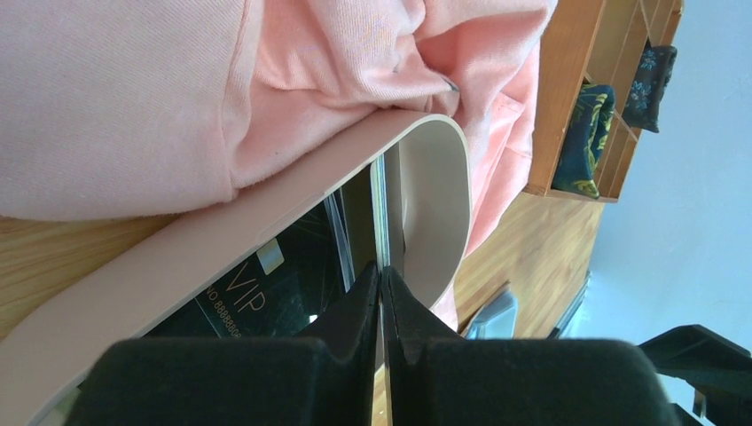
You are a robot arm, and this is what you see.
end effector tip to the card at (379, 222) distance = 0.03 m
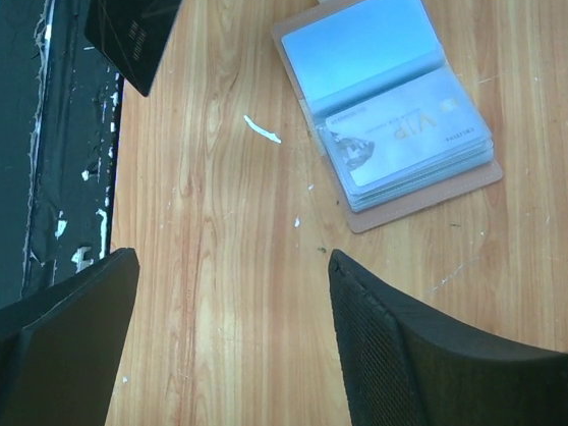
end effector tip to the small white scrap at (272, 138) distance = 0.18 m
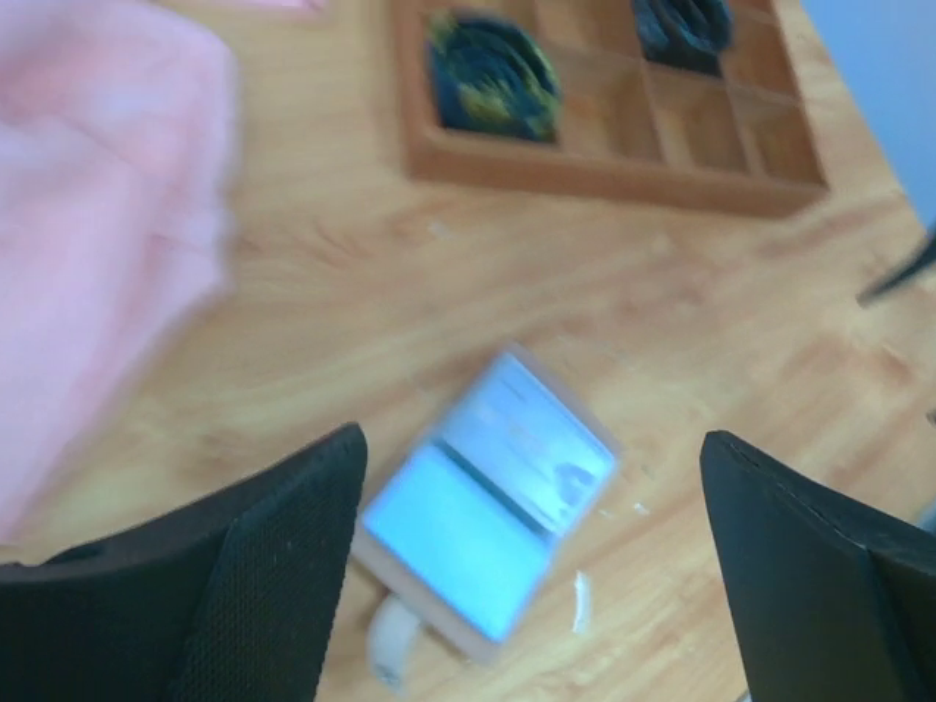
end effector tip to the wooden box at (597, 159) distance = 0.30 m
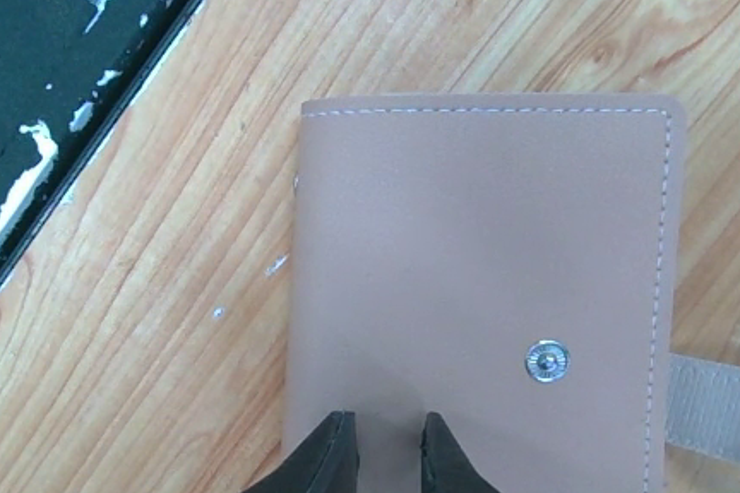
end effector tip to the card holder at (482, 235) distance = 0.04 m
